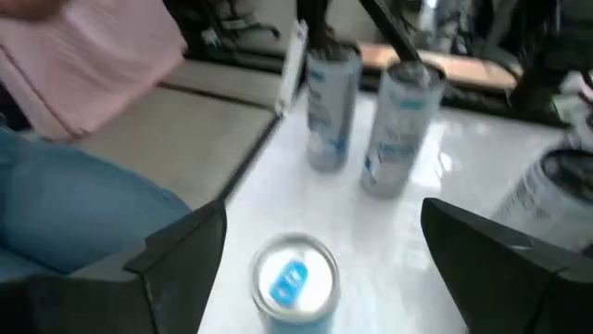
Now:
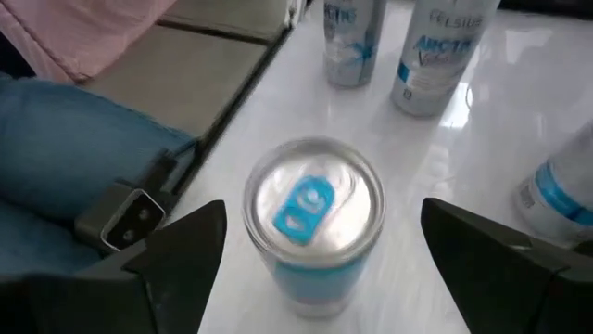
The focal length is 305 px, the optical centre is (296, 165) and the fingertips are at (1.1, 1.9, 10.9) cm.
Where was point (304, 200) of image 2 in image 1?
[289, 278]
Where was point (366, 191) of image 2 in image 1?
[329, 271]
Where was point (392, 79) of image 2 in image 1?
[360, 166]
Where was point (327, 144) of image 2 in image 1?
[304, 238]
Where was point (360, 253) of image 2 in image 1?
[326, 313]
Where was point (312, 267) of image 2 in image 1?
[295, 322]
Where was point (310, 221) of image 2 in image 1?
[294, 291]
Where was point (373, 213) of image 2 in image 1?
[334, 286]
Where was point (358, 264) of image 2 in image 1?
[326, 322]
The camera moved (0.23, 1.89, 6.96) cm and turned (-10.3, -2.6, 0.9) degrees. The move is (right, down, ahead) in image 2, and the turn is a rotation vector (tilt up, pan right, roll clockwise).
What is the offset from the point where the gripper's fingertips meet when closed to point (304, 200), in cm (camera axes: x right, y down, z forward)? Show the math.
In image 1: (289, 278)
Lens distortion: small
Corrected for the turn = (289, 278) rotated by (10.3, 2.6, -0.9) degrees = (304, 219)
Disparity in y = 219 − 200 = 19 px
Pixels from centre = 219 − 165 = 54 px
Depth = (focal length × move down − pixels from centre × move ahead) / disparity = (305 × 1.89 − 54 × 6.96) / 19 = (576.45 − 375.84) / 19 = 200.61 / 19 = 10.6 cm
Right of the camera = (x − centre x) × depth / focal length = (304 − 296) × 10.6 / 305 = 0.3 cm
Down from the camera = (y − centre y) × depth / focal length = (200 − 165) × 10.6 / 305 = 1.2 cm
From the fingertips = (right, down, depth) − fingertips = (0.3, 1.2, 10.6) − (1.1, 1.9, 10.9) = (-0.8, -0.7, -0.3) cm
If I closed now, would that point be between the fingertips? yes
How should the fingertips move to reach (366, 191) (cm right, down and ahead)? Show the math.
In image 1: (329, 271)
Lens distortion: small
Corrected for the turn = (329, 271) rotated by (10.3, 2.6, -0.9) degrees = (343, 212)
Disparity in x = 343 − 366 = -23 px
Pixels from centre = 343 − 296 = 47 px
Depth = (focal length × move right − pixels from centre × move ahead) / disparity = (305 × 0.23 − 47 × 6.96) / (-23) = (70.15 − 327.12) / (-23) = -256.97 / (-23) = 11.2 cm
Right of the camera = (x − centre x) × depth / focal length = (366 − 296) × 11.2 / 305 = 2.6 cm
Down from the camera = (y − centre y) × depth / focal length = (191 − 165) × 11.2 / 305 = 1.0 cm
From the fingertips = (right, down, depth) − fingertips = (2.6, 1.0, 11.2) − (1.1, 1.9, 10.9) = (1.5, -0.9, 0.3) cm
If I closed now, would that point be between the fingertips? maybe
